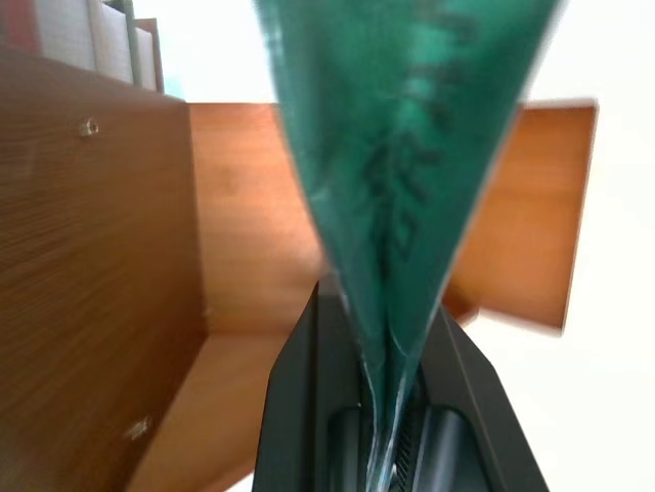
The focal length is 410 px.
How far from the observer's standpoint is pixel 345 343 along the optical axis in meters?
0.070

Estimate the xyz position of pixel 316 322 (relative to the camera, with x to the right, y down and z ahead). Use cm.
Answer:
(-0.2, 1.4, 7.4)

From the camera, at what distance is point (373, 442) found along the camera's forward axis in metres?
0.068

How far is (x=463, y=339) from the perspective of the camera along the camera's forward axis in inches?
2.88

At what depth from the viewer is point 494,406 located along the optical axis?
0.064m

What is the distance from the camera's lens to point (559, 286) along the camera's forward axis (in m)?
0.287

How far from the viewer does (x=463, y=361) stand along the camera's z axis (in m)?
0.069

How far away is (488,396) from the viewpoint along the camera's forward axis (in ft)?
0.214

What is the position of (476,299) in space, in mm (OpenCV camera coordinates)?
(123, 43, 333)

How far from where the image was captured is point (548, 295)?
0.964 ft

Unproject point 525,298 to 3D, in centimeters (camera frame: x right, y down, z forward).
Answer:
(15.1, 3.9, 30.6)

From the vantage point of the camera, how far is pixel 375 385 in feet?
0.221
